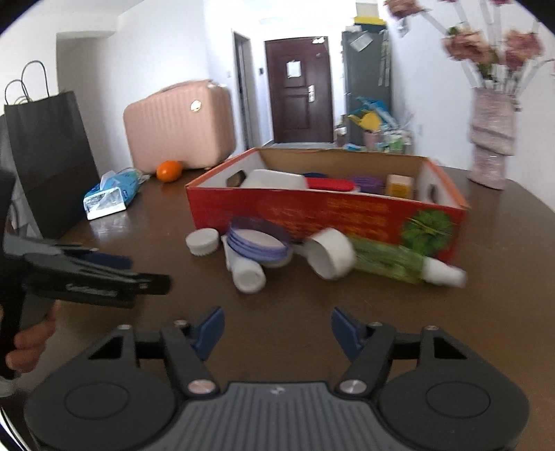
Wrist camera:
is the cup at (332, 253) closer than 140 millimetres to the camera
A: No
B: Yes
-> A: No
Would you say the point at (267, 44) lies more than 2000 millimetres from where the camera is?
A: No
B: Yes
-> B: Yes
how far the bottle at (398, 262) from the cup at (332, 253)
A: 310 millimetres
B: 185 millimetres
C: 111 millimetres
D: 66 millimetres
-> D: 66 millimetres
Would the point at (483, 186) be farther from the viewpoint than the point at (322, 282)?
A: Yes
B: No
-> A: Yes
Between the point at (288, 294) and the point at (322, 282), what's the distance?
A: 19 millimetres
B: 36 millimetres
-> B: 36 millimetres
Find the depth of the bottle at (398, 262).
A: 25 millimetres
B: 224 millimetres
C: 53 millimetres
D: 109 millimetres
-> B: 224 millimetres
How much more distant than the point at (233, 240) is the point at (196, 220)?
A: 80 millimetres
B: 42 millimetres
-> A: 80 millimetres
